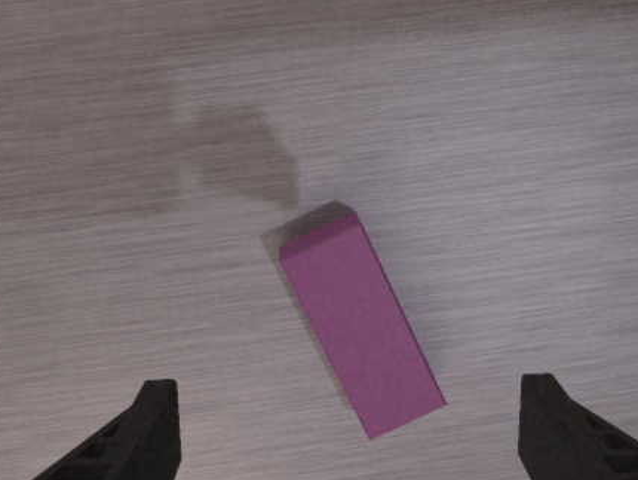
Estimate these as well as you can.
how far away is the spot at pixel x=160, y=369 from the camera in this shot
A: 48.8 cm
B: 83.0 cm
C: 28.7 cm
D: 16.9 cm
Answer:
C
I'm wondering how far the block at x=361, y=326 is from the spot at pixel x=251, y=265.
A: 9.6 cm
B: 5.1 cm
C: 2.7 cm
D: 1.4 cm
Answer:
B
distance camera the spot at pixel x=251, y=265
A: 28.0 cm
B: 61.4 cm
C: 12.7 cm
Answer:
A
